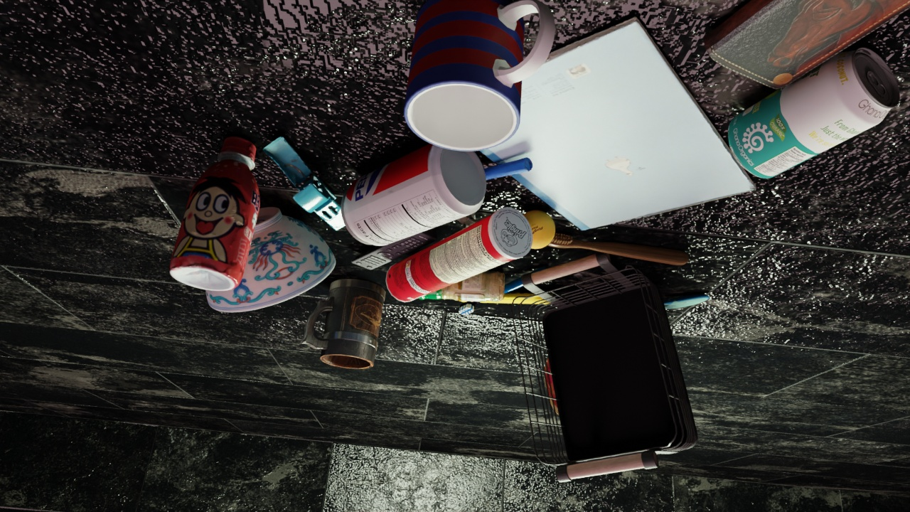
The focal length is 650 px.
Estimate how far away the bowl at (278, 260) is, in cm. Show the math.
Edges: (278, 208), (212, 309)
Real size across the line of sight ≈ 13.1 cm
Size in the image = √((278 − 212)² + (309 − 208)²) = 121 px
Distance from the camera = focal length × real size ÷ size in the image = 650 × 13.1 ÷ 121 = 70.4 cm
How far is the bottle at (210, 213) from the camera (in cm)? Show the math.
Edges: (241, 138), (201, 289)
Real size across the line of sight ≈ 14.0 cm
Size in the image = √((241 − 201)² + (289 − 138)²) = 156 px
Distance from the camera = focal length × real size ÷ size in the image = 650 × 14.0 ÷ 156 = 58.3 cm
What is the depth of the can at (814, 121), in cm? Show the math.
Edges: (737, 160), (890, 69)
Real size across the line of sight ≈ 12.6 cm
Size in the image = √((890 − 737)² + (160 − 69)²) = 178 px
Distance from the camera = focal length × real size ÷ size in the image = 650 × 12.6 ÷ 178 = 46.0 cm
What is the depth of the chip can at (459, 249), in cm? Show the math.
Edges: (389, 292), (529, 223)
Real size across the line of sight ≈ 17.2 cm
Size in the image = √((529 − 389)² + (292 − 223)²) = 156 px
Distance from the camera = focal length × real size ÷ size in the image = 650 × 17.2 ÷ 156 = 71.7 cm
